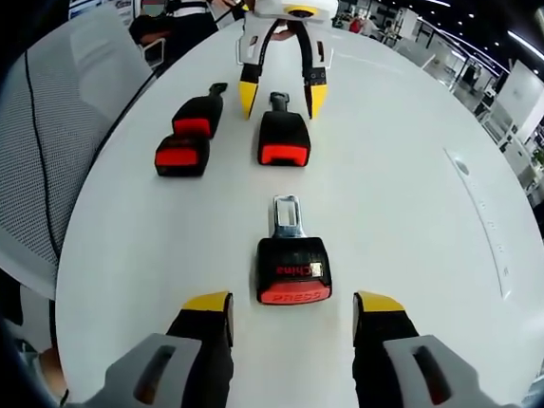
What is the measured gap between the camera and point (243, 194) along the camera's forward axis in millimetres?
182

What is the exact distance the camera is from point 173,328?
67mm

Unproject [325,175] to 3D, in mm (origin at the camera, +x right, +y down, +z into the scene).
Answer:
(55, -30, 203)

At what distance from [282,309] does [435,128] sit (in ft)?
1.589

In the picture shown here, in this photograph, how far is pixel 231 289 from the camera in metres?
0.135

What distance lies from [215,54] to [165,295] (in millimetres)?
573

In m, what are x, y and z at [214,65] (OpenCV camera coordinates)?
(-0.138, -0.317, 0.371)

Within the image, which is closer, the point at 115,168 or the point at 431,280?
the point at 431,280

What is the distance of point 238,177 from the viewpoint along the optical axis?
192mm

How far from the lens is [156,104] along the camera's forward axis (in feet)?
0.889

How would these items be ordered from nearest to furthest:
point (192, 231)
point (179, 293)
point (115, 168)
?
point (179, 293)
point (192, 231)
point (115, 168)

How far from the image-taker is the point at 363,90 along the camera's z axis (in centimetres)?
35.2

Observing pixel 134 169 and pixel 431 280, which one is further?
pixel 134 169

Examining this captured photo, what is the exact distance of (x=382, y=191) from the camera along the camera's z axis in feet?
0.657

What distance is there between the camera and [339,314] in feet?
0.423

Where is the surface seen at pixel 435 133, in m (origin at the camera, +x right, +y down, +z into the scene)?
(0.352, -0.160, 0.312)

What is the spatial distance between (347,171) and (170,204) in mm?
186

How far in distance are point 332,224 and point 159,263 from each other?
0.151 m

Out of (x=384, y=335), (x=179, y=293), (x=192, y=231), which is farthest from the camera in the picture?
(x=192, y=231)

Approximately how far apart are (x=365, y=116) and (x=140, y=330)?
399 mm

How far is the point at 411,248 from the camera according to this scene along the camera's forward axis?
0.163 meters

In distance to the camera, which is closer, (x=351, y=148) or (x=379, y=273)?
(x=379, y=273)

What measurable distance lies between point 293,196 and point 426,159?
25.0cm
